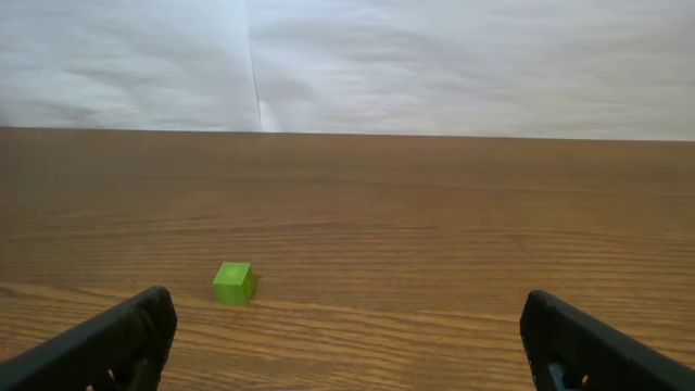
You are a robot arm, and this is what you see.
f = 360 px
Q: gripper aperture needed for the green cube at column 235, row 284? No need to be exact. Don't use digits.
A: four centimetres
